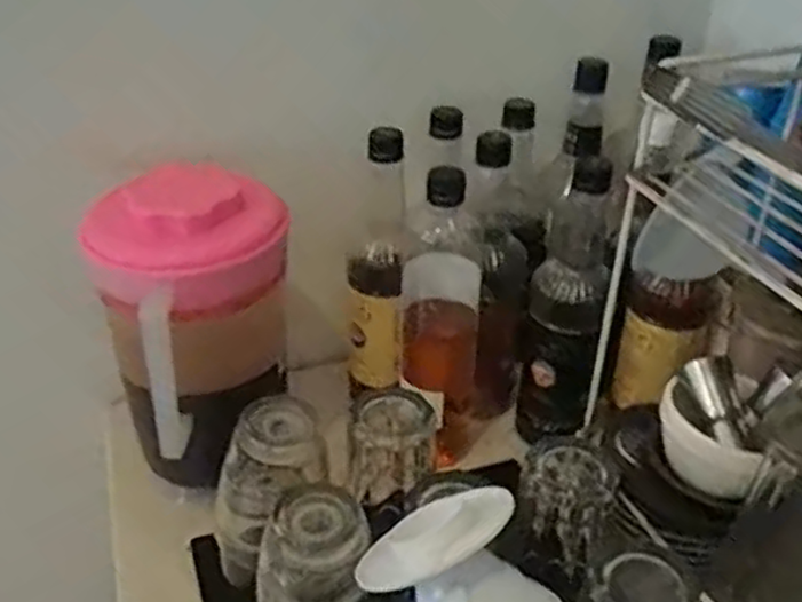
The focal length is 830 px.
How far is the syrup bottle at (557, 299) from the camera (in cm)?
72.5
